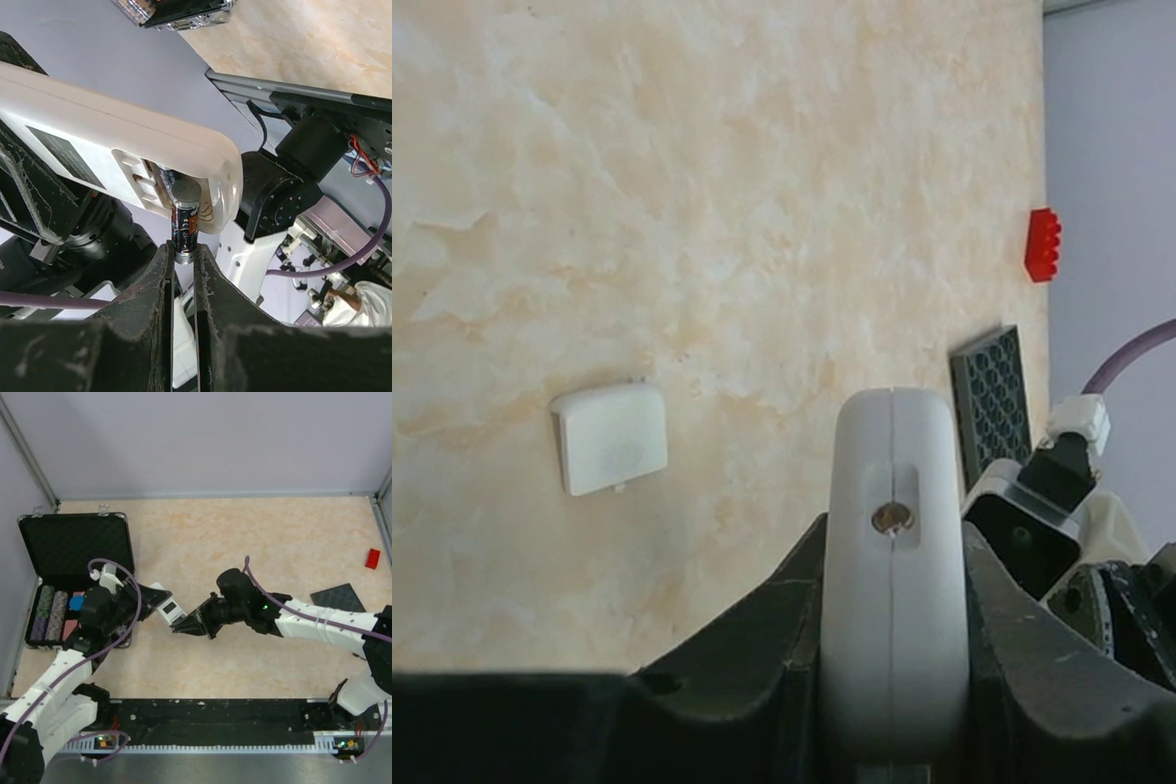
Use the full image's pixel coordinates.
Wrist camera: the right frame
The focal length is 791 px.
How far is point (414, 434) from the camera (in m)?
0.230
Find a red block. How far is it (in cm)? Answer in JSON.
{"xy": [1044, 243], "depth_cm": 75.5}
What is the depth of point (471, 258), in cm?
24.6
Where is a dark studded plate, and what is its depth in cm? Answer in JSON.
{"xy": [996, 393], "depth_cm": 64.4}
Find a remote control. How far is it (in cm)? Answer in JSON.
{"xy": [894, 530], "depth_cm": 9.7}
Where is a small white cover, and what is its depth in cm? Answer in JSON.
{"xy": [612, 438], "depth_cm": 29.1}
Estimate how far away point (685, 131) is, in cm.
33.3
